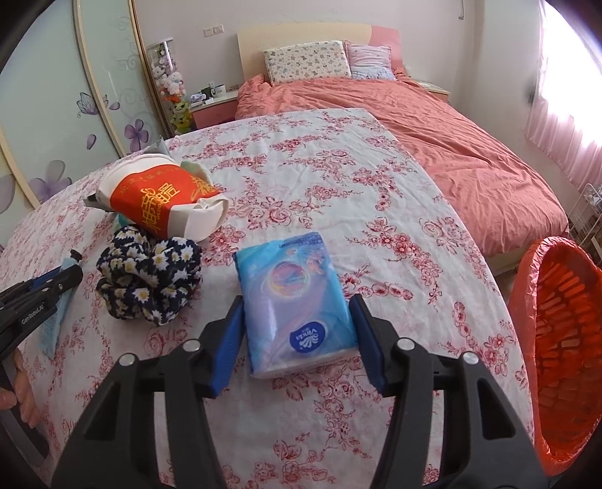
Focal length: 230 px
(1) Imagine looking back at the camera from the far side of the scene. Would the blue tissue pack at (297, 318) be on your right or left compared to the daisy scrunchie?
Solution: Left.
(2) Is the blue tissue pack's center x pixel coordinate greater than the daisy scrunchie's?
Solution: Yes.
